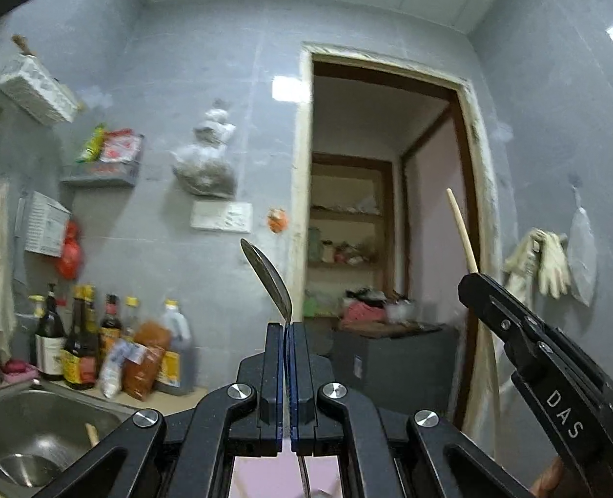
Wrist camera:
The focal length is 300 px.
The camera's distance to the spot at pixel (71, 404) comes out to 45.9 cm.
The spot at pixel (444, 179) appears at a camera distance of 156.7 cm.
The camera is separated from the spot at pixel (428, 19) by 108.4 cm.
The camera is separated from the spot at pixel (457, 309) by 136.6 cm.
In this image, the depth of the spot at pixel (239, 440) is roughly 6.3 cm.
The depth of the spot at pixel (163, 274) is 79.7 cm.
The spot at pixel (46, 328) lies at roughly 53.2 cm from the camera.
